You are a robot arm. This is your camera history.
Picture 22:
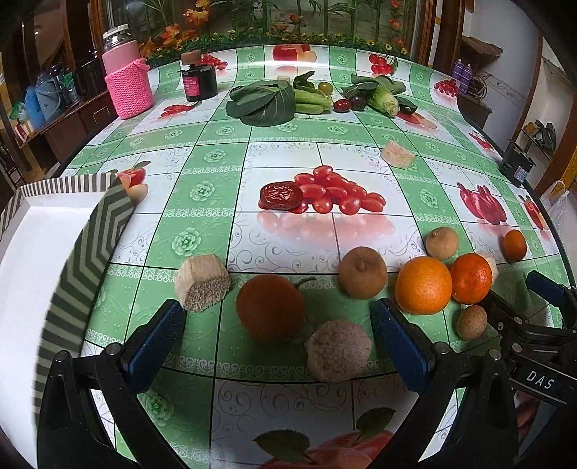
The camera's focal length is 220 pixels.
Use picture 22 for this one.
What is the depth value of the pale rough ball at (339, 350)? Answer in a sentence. It's 8.1 cm away.
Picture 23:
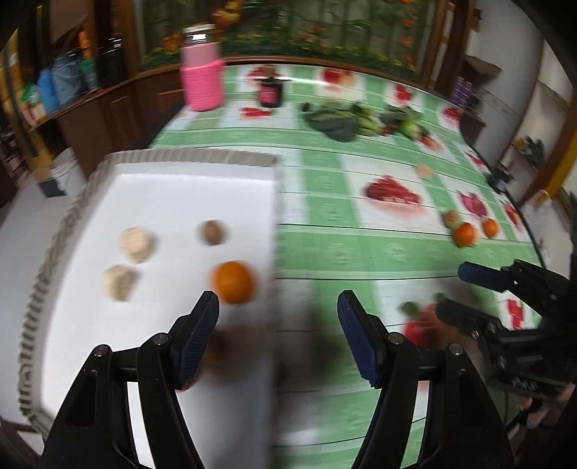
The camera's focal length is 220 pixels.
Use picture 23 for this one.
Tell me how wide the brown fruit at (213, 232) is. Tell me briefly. roughly 2.3 cm
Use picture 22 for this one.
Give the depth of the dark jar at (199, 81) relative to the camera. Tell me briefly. Around 27.4 cm.
